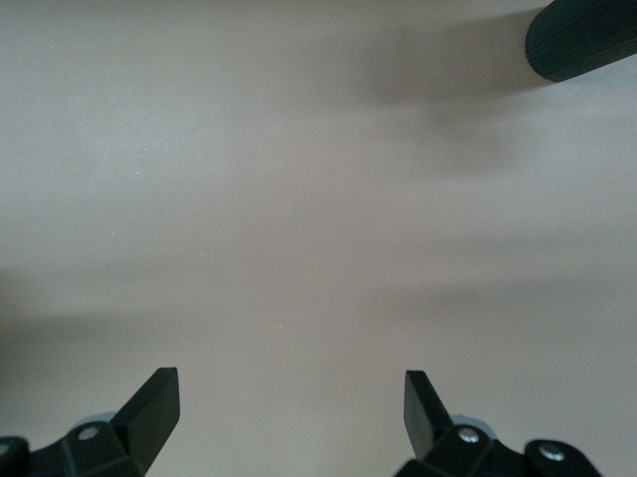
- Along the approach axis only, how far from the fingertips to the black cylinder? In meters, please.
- ~0.256 metres
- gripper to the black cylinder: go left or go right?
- right
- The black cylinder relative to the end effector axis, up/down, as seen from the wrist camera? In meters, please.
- up 0.241 metres
